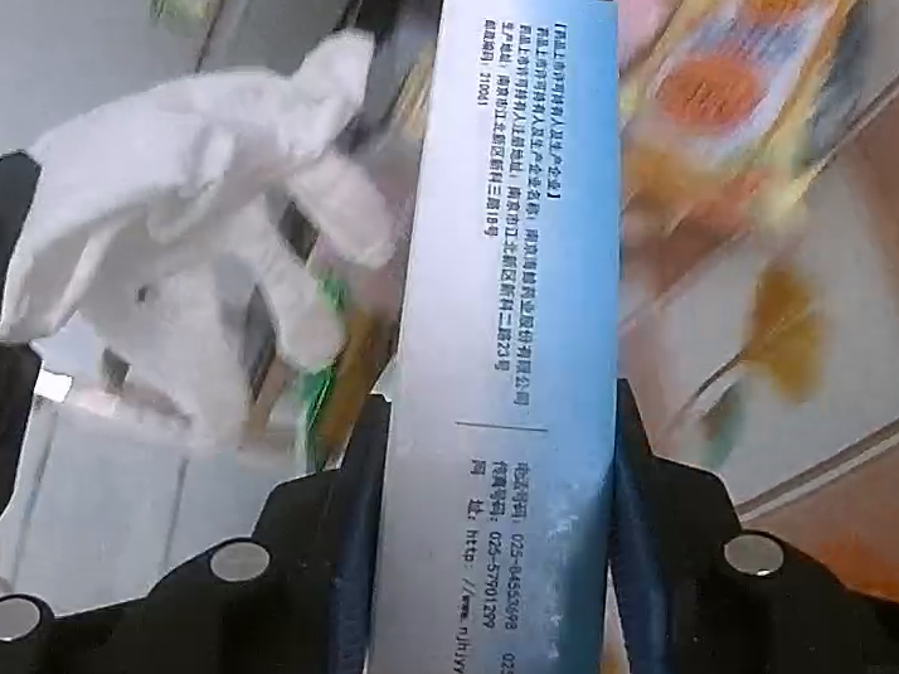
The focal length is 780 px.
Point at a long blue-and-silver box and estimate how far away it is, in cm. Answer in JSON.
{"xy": [504, 352], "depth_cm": 10.4}
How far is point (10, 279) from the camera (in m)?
0.178
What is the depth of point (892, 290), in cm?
18.4
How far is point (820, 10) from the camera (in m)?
0.227
